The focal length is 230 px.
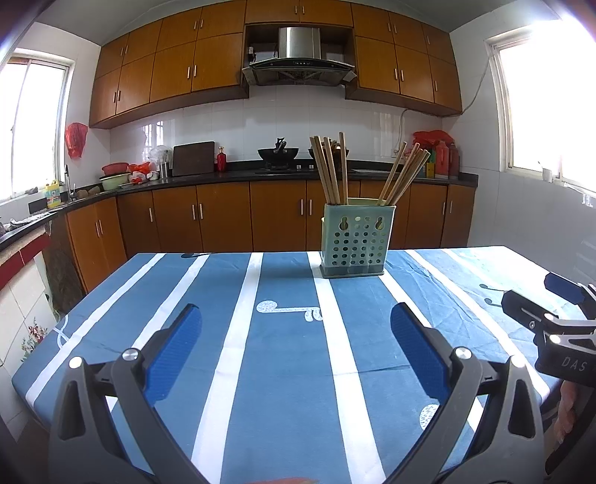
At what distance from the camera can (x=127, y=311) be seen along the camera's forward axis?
0.974ft

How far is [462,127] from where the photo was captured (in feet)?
5.167

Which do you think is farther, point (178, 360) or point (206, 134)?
point (206, 134)

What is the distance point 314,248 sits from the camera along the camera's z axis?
5.433 ft

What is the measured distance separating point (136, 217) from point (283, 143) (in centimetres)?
127.5

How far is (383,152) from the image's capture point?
197.5cm

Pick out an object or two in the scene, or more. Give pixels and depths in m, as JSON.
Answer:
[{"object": "wok", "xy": [279, 152], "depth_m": 1.538}, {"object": "pale green perforated utensil holder", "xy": [354, 240], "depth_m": 0.413}, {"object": "blue striped tablecloth", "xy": [283, 357], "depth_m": 0.246}]

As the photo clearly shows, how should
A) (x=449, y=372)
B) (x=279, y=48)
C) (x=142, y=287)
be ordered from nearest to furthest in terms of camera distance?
(x=449, y=372)
(x=142, y=287)
(x=279, y=48)

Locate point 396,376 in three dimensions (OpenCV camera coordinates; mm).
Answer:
(111, 149, 208)

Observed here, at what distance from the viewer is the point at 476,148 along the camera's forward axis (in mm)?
1455

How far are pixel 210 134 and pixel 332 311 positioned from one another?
204.7 centimetres

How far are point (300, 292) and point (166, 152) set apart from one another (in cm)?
210.4

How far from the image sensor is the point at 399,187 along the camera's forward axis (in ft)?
1.218

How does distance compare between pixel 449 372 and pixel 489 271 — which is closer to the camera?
pixel 449 372

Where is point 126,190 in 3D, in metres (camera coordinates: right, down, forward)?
(-1.338, -0.409, 1.395)

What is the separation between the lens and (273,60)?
1.252 m

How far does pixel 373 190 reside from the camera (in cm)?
153.2

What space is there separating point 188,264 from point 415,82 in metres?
2.142
